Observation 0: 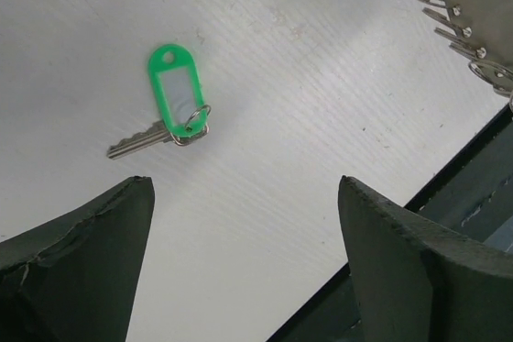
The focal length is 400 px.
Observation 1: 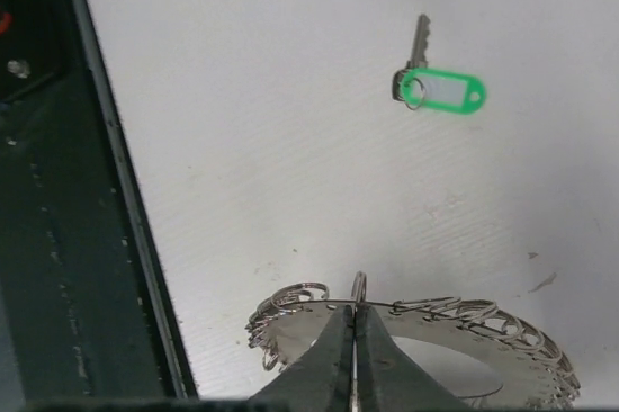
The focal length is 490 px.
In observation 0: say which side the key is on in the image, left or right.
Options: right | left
left
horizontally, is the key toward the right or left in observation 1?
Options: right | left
right
